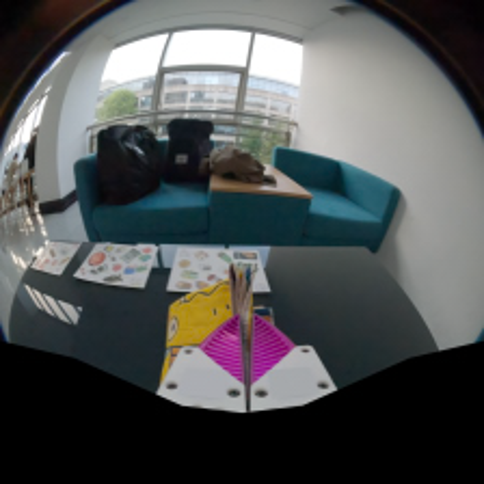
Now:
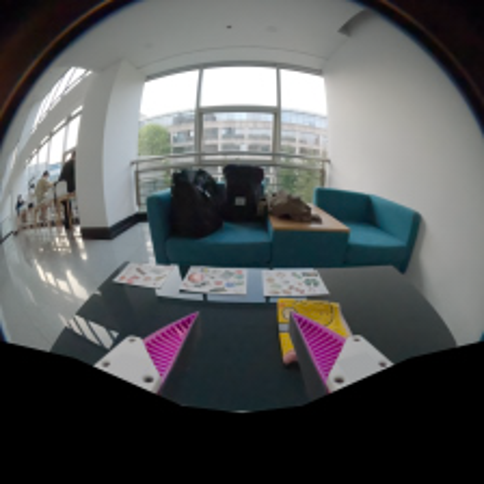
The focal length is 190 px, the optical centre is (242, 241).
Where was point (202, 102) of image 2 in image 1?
[165, 62]
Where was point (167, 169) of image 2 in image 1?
hidden
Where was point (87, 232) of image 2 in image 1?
[44, 206]
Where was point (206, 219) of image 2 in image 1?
[134, 180]
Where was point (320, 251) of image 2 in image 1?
[272, 220]
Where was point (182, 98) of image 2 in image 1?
[148, 61]
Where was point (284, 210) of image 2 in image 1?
[227, 167]
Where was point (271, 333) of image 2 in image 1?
[163, 358]
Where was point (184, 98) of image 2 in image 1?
[148, 60]
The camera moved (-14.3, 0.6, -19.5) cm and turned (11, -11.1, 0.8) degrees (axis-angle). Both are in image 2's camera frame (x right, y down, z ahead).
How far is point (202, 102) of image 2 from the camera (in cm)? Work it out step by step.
Same point in image 1: (165, 62)
Lens distortion: too large to triangulate
Depth ~ 245.6 cm
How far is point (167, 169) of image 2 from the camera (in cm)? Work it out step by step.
Same point in image 1: hidden, so can't triangulate
Depth ~ 285.1 cm
